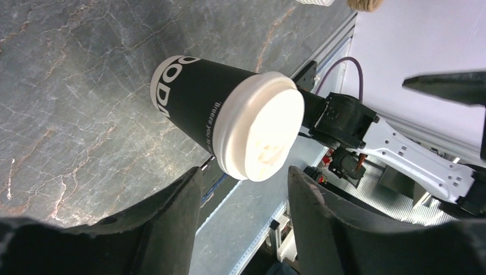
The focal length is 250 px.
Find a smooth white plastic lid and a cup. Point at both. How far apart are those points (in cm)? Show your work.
Smooth white plastic lid: pixel (258, 120), depth ≈ 16.5 cm
Cup: pixel (235, 107), depth ≈ 16.3 cm
Gap in the image plane ≈ 1.8 cm
Depth gap = 16.5 − 16.3 = 0.2 cm
Straight-line distance = √(gap in the image plane² + depth gap²) = √(1.8² + 0.2²) = 1.8 cm
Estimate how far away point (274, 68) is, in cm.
39.2
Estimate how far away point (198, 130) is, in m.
0.182
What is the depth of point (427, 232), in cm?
3.9
